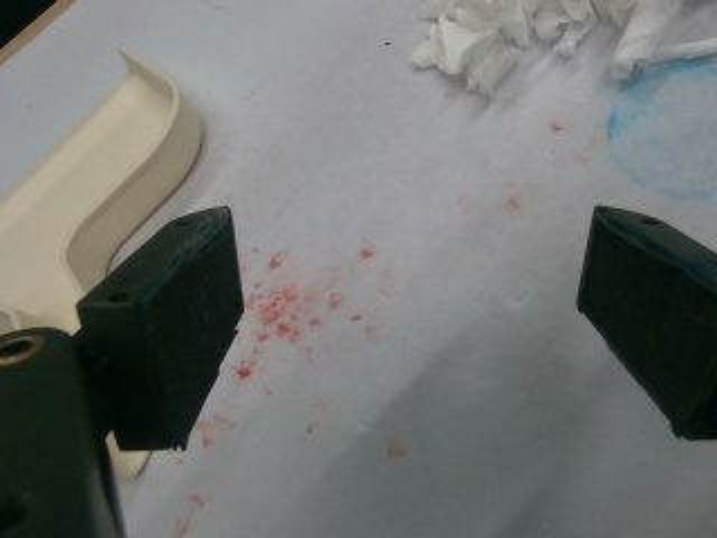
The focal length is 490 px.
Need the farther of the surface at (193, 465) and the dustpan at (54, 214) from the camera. The dustpan at (54, 214)
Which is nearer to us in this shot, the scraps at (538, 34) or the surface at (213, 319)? The surface at (213, 319)
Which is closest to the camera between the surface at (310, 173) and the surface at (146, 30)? The surface at (310, 173)
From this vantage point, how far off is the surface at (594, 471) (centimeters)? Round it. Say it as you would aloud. Ten centimetres
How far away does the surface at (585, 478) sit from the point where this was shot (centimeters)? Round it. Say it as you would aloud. Ten centimetres
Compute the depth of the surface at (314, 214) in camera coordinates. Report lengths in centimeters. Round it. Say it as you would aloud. Seventeen centimetres
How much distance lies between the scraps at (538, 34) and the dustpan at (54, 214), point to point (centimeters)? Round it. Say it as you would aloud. Twenty-two centimetres
